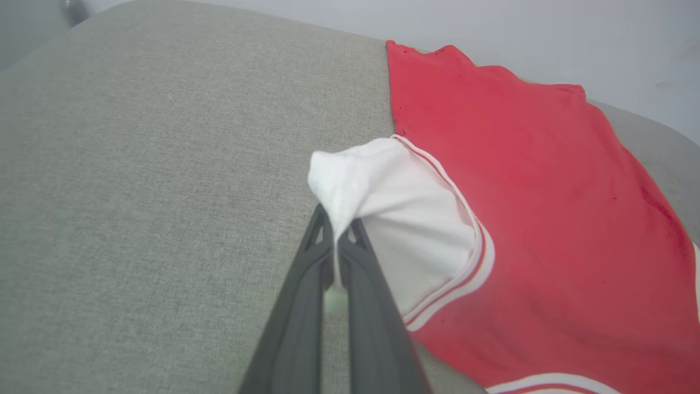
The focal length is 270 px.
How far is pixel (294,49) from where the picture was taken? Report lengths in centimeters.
approx. 34.0 centimeters
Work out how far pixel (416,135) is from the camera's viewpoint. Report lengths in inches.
approx. 10.6 inches
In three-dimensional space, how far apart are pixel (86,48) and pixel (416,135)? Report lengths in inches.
approx. 14.7 inches
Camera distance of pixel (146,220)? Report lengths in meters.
approx. 0.178 meters
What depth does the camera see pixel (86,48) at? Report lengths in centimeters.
approx. 28.0 centimeters
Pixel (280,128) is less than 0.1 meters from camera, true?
no
